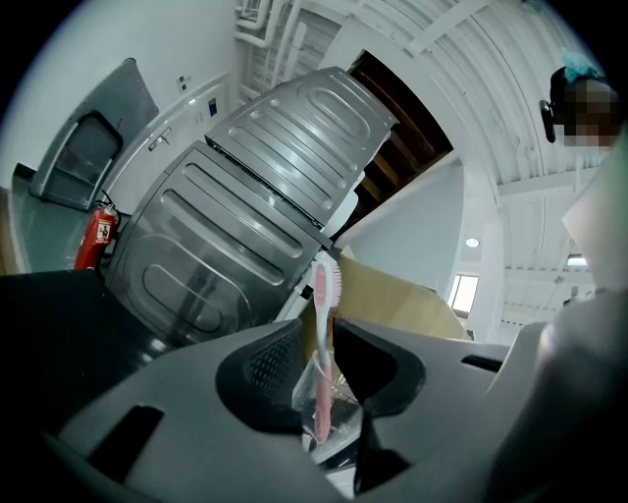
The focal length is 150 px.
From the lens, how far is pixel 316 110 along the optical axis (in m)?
0.441

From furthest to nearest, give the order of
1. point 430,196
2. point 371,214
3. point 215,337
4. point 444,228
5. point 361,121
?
point 371,214, point 430,196, point 444,228, point 361,121, point 215,337

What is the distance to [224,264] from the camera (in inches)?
13.74

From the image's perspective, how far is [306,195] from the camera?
0.435 meters

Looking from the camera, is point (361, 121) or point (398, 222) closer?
point (361, 121)

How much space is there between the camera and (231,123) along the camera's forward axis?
1.111 feet

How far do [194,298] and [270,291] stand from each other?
208mm

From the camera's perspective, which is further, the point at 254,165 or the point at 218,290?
the point at 254,165

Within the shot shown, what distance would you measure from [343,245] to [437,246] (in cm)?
134.5

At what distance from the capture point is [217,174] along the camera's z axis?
1.112 ft

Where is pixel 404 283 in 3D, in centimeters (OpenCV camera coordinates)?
(23.4, 9.2, 35.3)

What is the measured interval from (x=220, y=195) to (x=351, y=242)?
6.057ft

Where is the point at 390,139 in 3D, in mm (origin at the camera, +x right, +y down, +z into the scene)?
(729, -1071, 1181)

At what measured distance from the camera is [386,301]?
0.365 meters

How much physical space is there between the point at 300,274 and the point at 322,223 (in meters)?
0.170

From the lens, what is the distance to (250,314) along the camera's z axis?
372 mm

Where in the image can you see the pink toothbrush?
(325, 366)

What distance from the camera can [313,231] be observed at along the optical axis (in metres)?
0.444
